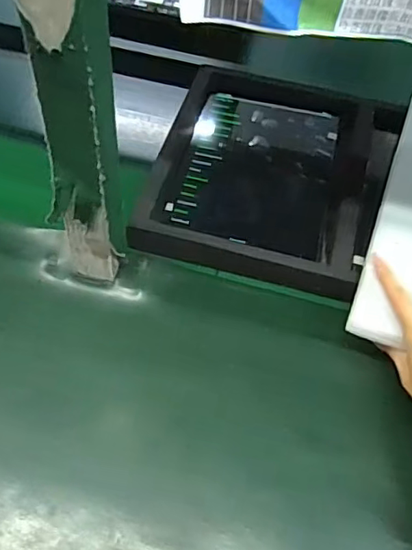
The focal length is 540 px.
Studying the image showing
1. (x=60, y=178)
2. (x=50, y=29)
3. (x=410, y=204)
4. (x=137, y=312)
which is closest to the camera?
(x=50, y=29)

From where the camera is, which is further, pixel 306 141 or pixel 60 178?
pixel 306 141

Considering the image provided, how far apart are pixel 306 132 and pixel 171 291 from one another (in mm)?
281

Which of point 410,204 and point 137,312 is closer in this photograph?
point 137,312

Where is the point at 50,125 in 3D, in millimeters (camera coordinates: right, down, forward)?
(-112, -106, 390)

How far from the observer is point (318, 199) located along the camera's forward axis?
594 millimetres

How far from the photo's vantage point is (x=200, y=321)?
0.509m

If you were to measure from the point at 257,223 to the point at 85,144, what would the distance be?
0.236 metres

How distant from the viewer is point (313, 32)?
0.340 metres

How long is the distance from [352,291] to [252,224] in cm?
12.7

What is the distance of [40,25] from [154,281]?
0.261 meters

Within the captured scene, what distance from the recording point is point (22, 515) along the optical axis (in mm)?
407

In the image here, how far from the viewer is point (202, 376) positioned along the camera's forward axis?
0.488 meters

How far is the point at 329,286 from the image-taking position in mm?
531

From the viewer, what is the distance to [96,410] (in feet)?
1.565

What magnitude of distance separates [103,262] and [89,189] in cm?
9.4

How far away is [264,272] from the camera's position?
1.815 feet

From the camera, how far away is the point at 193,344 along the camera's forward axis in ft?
1.643

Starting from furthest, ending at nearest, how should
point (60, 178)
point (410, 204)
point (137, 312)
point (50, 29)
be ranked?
point (410, 204) > point (137, 312) > point (60, 178) > point (50, 29)

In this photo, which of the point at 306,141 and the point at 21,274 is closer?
the point at 21,274

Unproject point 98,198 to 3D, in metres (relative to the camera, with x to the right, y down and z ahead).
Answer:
(-0.087, -0.060, 0.434)

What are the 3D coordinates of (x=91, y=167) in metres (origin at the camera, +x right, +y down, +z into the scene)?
(-0.087, -0.080, 0.411)
